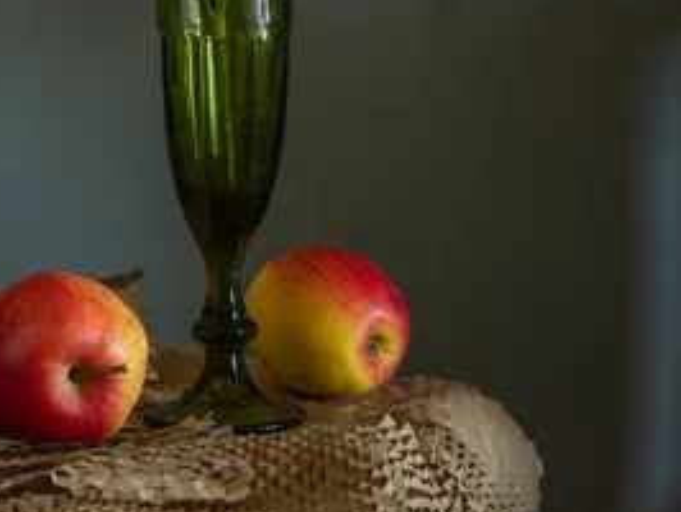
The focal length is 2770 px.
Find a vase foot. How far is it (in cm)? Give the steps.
Location: (229, 408)
Endpoints: (147, 410), (303, 410)
Size in the image = 303 - 147 = 156 px
Real size: about 6.8 cm
Depth = focal length * real size / size in the image = 2770 * 6.8 / 156 = 120.7 cm
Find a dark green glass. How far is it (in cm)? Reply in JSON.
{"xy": [226, 165], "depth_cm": 119.3}
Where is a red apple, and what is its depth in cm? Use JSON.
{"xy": [57, 359], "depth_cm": 115.5}
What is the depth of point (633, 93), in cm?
144.5
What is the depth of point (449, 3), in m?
1.463
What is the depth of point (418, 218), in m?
1.470
